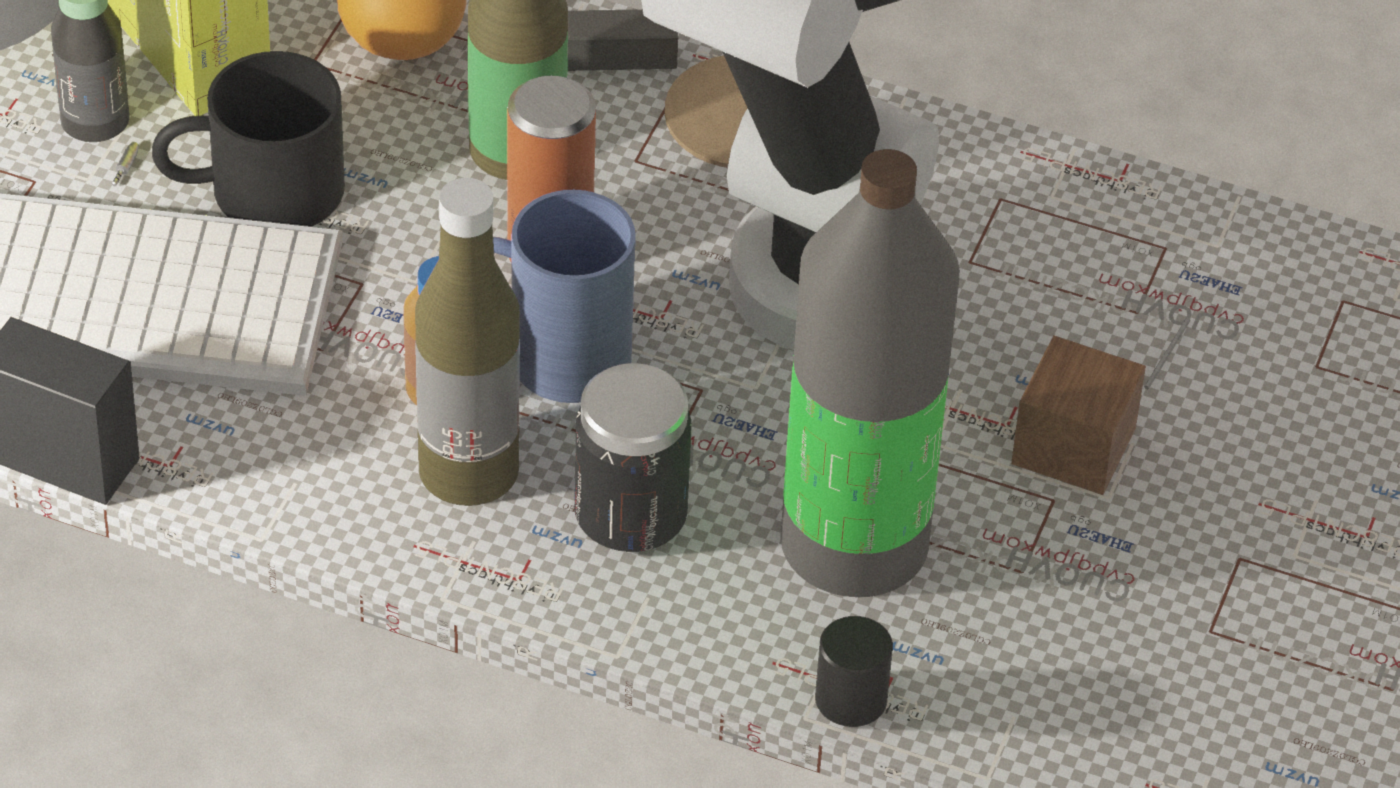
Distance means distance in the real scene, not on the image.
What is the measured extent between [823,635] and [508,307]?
259mm

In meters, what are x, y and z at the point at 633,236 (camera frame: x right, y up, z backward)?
(-0.039, 0.093, -2.601)

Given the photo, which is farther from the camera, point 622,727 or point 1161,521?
point 622,727

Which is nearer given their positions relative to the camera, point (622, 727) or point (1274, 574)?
point (1274, 574)

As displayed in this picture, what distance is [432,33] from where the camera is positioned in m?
2.810

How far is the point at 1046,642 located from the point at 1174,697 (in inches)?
3.20

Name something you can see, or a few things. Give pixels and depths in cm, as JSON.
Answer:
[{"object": "block", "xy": [619, 41], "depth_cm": 283.0}, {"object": "cylinder", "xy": [853, 671], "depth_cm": 246.3}]

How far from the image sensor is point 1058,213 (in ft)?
9.114

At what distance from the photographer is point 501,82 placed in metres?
2.718

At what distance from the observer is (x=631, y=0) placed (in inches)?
157.54

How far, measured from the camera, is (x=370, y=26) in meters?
2.804

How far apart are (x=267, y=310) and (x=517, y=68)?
21.5cm

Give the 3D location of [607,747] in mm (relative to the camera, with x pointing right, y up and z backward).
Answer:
(-72, -276, -3436)

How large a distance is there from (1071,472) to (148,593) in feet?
3.699

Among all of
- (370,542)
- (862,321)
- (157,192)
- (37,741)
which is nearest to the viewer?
(862,321)

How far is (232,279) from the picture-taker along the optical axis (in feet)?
8.836

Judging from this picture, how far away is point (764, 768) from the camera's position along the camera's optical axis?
342.8cm

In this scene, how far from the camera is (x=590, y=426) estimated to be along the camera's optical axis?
2514mm
